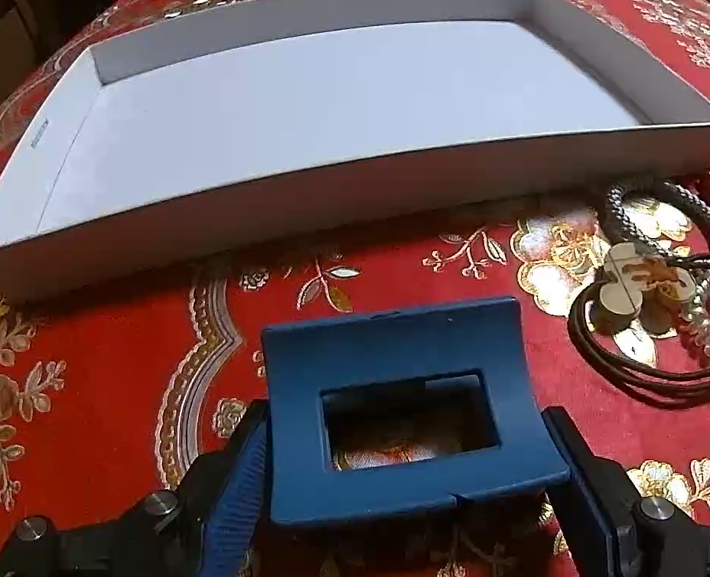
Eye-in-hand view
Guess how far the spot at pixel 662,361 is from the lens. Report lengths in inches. 5.1 in
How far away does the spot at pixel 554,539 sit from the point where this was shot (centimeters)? 10.1 cm
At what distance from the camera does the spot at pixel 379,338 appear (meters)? 0.109 m
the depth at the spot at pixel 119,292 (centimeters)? 16.4 cm
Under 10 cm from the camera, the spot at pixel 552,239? No
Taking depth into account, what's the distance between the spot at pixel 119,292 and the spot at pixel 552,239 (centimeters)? 16.5 cm
